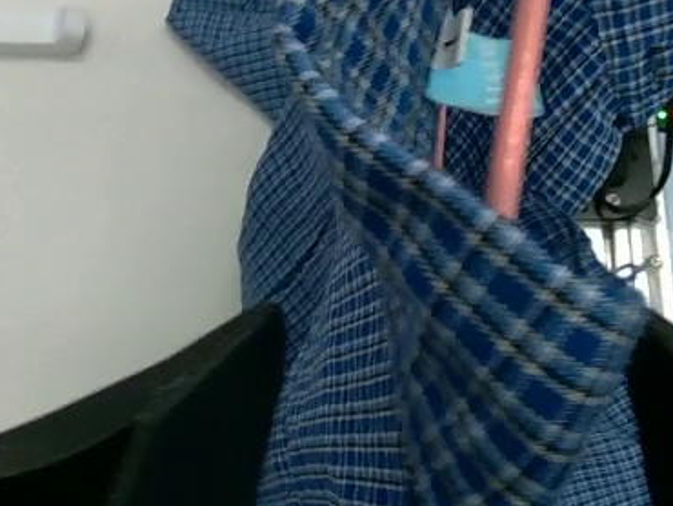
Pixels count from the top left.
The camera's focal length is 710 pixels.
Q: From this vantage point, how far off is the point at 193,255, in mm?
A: 521
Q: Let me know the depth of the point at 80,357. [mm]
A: 507
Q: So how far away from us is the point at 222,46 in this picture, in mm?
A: 558
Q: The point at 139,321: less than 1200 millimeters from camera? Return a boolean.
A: true
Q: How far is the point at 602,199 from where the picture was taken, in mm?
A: 491
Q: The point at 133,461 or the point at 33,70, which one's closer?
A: point at 133,461
